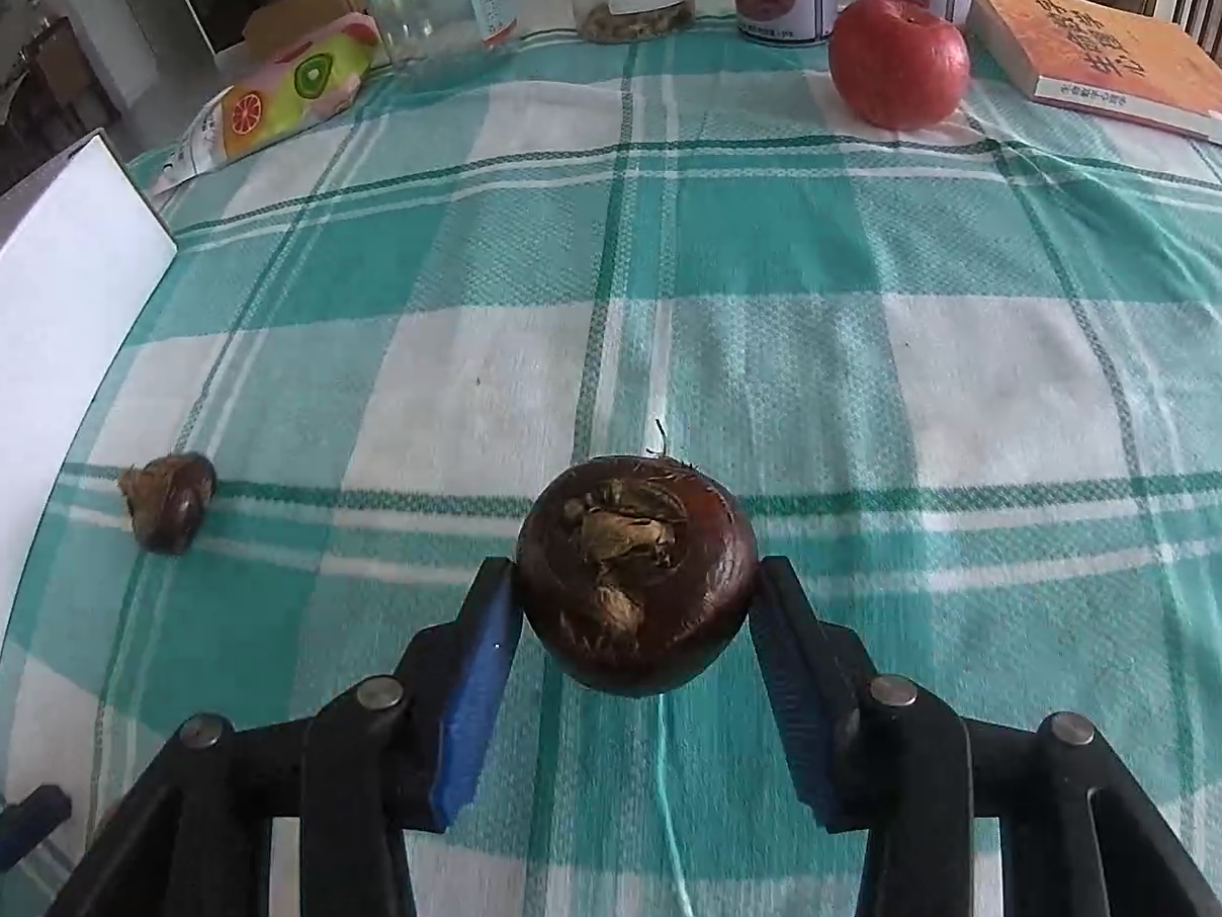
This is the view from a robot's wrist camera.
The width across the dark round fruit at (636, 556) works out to 4.4 cm.
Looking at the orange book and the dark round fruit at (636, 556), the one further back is the orange book.
